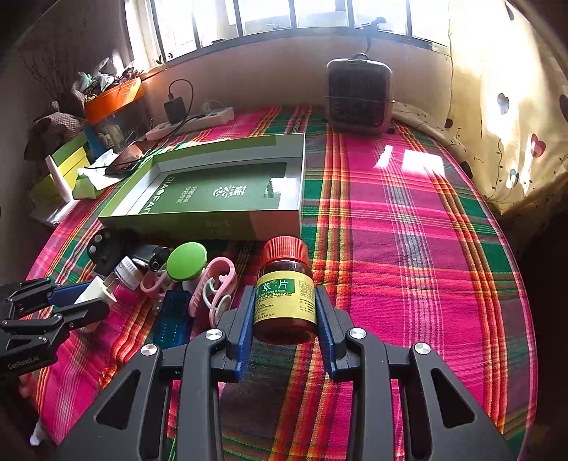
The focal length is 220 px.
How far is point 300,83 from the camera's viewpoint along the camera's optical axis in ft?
1.474

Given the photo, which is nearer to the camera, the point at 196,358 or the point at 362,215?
the point at 196,358

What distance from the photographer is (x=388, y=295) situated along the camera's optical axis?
0.462 feet

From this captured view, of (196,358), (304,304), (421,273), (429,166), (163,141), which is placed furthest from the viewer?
(163,141)

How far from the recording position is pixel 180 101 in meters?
0.451

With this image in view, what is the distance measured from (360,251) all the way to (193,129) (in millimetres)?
495

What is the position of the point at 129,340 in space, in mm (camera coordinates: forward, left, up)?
(133, 127, -85)

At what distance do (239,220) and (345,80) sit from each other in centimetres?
29.7

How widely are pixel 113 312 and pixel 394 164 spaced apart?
372mm

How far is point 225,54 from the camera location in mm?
419

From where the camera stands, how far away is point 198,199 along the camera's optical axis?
0.796 ft

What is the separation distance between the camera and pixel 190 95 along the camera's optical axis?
0.518 m

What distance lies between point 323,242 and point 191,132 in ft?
1.506

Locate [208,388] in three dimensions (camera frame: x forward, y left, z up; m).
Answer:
(0.052, 0.023, -0.046)

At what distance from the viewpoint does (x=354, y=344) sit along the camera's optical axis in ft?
0.240

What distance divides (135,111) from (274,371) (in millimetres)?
817

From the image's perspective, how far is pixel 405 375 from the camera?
0.203 ft

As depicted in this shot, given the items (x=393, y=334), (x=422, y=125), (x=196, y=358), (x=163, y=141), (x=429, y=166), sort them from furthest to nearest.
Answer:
(x=163, y=141), (x=422, y=125), (x=429, y=166), (x=393, y=334), (x=196, y=358)

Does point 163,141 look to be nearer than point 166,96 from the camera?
Yes

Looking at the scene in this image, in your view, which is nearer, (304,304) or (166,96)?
(304,304)

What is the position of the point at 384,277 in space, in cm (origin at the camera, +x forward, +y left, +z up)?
(15.1, -7.8, -3.0)

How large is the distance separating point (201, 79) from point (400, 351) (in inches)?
28.04

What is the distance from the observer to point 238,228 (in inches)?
7.12
